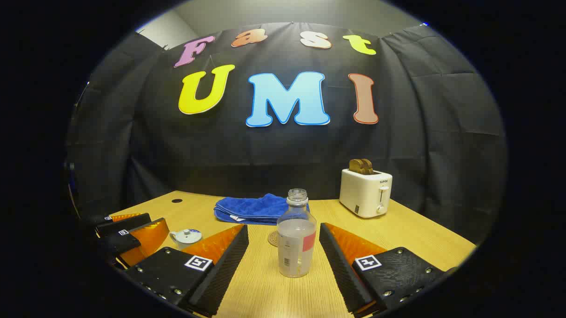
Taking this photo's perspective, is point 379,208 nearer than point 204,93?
Yes

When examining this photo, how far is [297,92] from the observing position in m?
0.631

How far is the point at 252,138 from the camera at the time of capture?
65.8cm

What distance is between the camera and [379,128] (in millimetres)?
613

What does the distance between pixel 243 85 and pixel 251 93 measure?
77mm

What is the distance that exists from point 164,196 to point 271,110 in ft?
2.587

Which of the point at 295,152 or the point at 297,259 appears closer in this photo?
the point at 297,259

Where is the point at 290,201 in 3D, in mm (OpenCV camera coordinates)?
(11, 65, 196)

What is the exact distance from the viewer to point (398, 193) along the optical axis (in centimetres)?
61.2

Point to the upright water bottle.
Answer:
[296,240]

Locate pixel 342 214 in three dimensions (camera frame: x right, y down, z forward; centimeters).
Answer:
(22.0, 22.7, 48.1)

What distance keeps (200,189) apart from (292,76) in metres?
0.817

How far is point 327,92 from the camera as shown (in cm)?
62.3

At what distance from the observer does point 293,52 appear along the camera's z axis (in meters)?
0.622

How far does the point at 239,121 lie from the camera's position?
2.165 ft

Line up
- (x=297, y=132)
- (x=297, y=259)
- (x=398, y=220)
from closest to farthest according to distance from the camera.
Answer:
1. (x=297, y=259)
2. (x=398, y=220)
3. (x=297, y=132)

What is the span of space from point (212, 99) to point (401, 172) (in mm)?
1086

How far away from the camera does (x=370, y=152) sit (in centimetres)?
62.2
